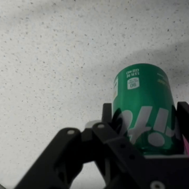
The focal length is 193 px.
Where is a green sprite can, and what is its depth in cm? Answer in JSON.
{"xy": [144, 92], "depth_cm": 15.9}
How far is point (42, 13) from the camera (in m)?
0.221
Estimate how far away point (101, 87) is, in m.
0.291
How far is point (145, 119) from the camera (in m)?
0.140
